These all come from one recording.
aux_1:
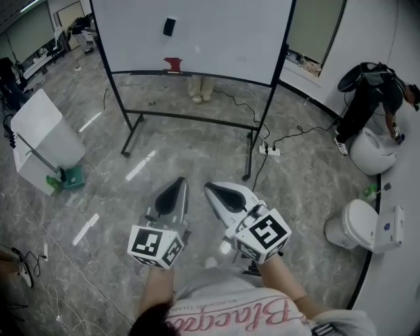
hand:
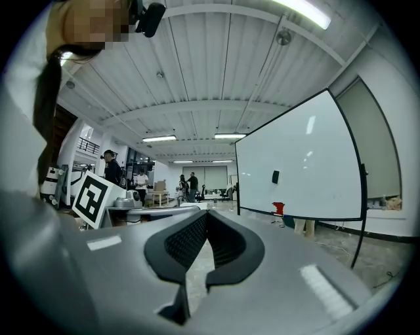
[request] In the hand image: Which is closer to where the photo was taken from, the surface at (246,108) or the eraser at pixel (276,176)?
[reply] the eraser at pixel (276,176)
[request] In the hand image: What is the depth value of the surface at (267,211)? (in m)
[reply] 0.77 m
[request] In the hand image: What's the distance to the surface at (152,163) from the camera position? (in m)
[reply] 3.96 m
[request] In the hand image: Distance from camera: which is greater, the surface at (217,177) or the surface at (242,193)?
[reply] the surface at (217,177)
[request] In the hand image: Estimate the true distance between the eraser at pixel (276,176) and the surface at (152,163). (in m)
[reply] 4.45 m
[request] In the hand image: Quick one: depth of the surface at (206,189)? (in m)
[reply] 3.84 m
